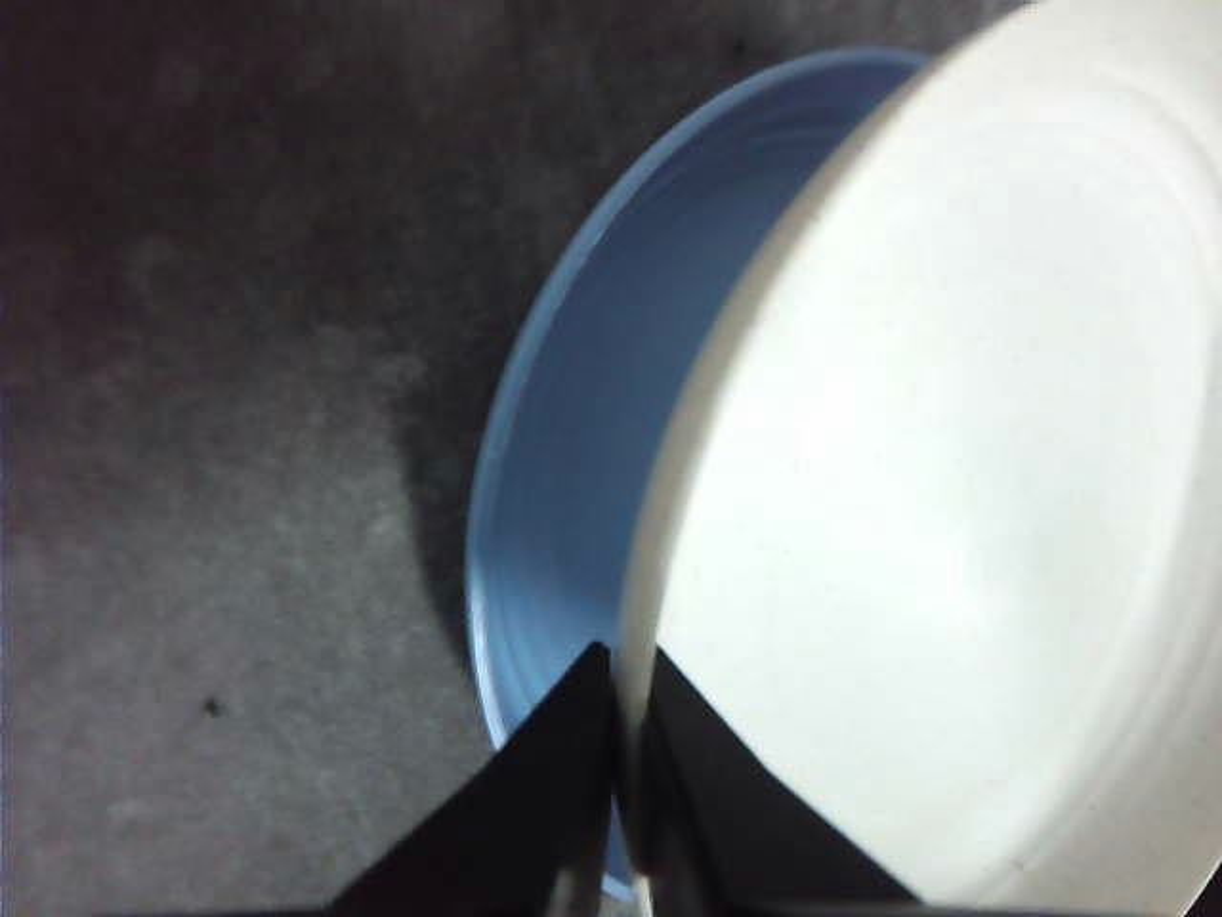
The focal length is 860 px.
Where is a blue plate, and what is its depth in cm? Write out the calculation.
Position in the image: (575, 461)
Endpoints: (472, 663), (794, 60)
Size in the image = √((794 - 472)² + (663 - 60)²) = 684 px
True size ≈ 13.1 cm
Depth = focal length · true size / size in the image = 860 · 13.1 / 684 = 16.5 cm
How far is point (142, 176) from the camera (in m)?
0.14
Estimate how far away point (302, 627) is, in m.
0.16
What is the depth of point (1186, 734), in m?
0.22
